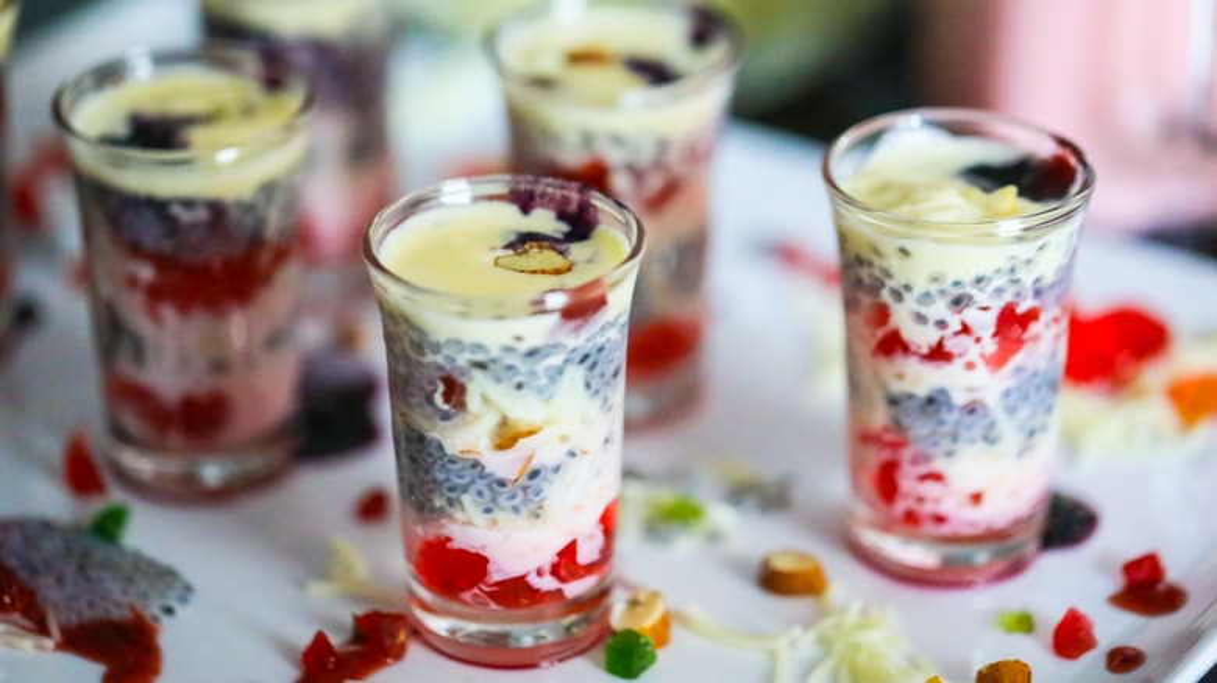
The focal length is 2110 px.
Query: Which sits closer to the camera, the chopped nut piece at pixel 535,259 or the red candied fruit piece at pixel 1113,345, in this frame?
Result: the chopped nut piece
Query: How far from the camera would you say the dessert garnish at pixel 1027,176 is?
Result: around 0.382 meters
Query: How far is it from the chopped nut piece at pixel 535,259 over to the red candied fruit piece at pixel 1113,345?
Result: around 0.158 meters
Query: The shot glass at pixel 509,406 — depth?
Result: around 0.343 meters
Query: Give me the depth of the glass base at pixel 510,629.
Result: around 0.363 meters
Query: How far away does the glass rim at pixel 493,192 sit from the point where this was shot?
Result: around 0.370 meters
Query: From where this photo was taken, how far away is pixel 280,360?
Result: around 0.419 meters
